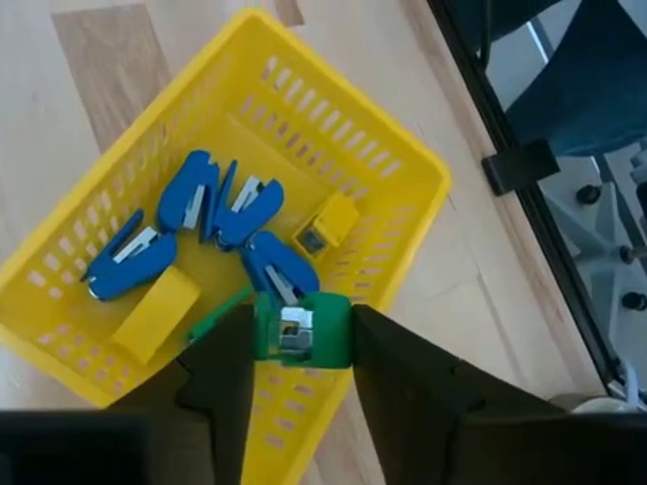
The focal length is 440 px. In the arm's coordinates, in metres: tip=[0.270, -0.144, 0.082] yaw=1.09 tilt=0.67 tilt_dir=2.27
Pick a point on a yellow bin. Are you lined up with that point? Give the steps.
Yellow bin: pixel (258, 105)
Spot straight below the gripper: (305, 322)
Offset right in the picture ≈ 0.008 m (measured parallel to the ground, though from here the point appears left of the landing spot)
Offset up in the picture ≈ 0.109 m
Picture right, in the arm's axes = (cos(yaw), sin(yaw)) = (cos(1.09), sin(1.09)) = (0.462, 0.887)
Picture up, in the arm's axes = (-sin(yaw), cos(yaw)) = (-0.887, 0.462)
Move = offset right × picture right + offset up × picture up = 0.008 × (0.462, 0.887) + 0.109 × (-0.887, 0.462) = (-0.093, 0.057) m
Goal = tip + move = (0.270, -0.144) + (-0.093, 0.057) = (0.177, -0.087) m
Distance to move = √((-0.093)² + 0.057²) = 0.109 m
Lined up (within 0.02 m)? 0.109 ≥ 0.02, so no
